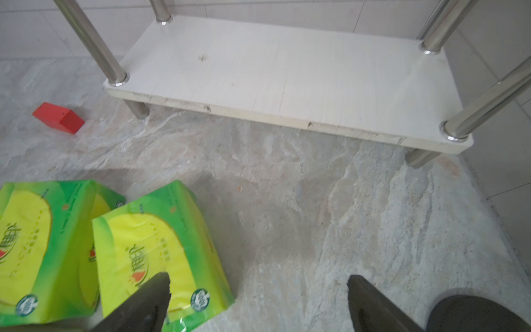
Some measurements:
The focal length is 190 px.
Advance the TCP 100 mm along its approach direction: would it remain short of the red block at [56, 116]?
Yes.
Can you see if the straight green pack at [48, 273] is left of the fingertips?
Yes.
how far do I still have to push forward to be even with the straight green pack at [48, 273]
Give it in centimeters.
Still 5.5 cm.
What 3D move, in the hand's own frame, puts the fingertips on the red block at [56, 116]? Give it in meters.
The fingertips will meet the red block at [56, 116] after a gripper-frame move of 0.341 m to the left, 0.031 m up and 0.256 m forward.
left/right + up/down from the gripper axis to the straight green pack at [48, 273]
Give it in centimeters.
Go 20.0 cm to the left and 6.9 cm down.
